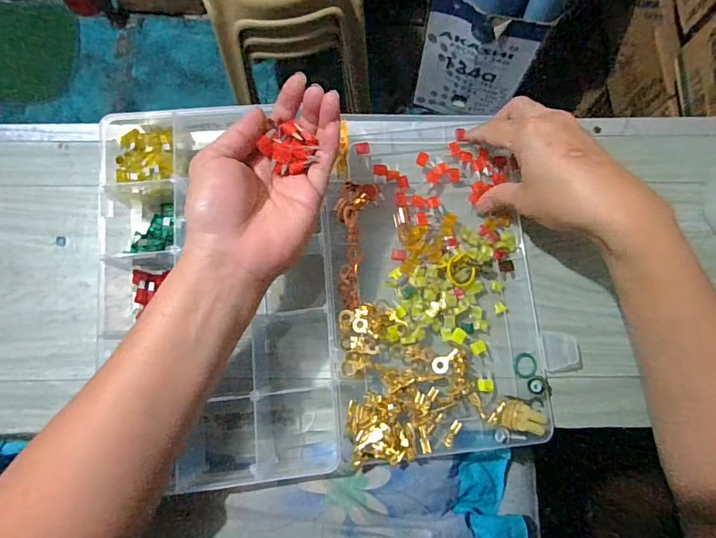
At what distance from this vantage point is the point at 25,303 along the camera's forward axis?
36.9 cm

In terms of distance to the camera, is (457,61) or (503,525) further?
(457,61)

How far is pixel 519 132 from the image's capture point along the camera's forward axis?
0.991 ft

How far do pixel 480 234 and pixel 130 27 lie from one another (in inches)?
56.74

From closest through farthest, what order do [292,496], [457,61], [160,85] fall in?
1. [292,496]
2. [457,61]
3. [160,85]

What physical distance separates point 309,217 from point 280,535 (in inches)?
9.06

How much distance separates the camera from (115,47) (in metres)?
1.325

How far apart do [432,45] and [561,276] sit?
83.7 cm

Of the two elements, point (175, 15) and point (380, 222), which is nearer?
point (380, 222)

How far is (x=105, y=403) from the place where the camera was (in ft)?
0.814

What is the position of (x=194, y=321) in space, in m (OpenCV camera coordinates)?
(-0.095, 0.031, 0.256)

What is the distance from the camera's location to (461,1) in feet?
2.915

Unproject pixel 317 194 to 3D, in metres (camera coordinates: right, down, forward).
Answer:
(-0.027, -0.050, 0.290)

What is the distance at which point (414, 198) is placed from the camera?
367 millimetres

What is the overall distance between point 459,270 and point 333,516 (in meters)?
0.207

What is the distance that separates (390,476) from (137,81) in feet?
4.604

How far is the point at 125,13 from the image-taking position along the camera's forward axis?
134.6cm

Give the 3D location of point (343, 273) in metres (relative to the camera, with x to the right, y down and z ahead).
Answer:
(-0.011, 0.004, 0.342)

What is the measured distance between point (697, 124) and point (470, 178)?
0.221m

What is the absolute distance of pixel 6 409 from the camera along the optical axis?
351mm

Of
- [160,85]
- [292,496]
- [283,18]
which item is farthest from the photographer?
[160,85]

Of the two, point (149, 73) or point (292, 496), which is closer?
point (292, 496)

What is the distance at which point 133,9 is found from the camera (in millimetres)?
1347
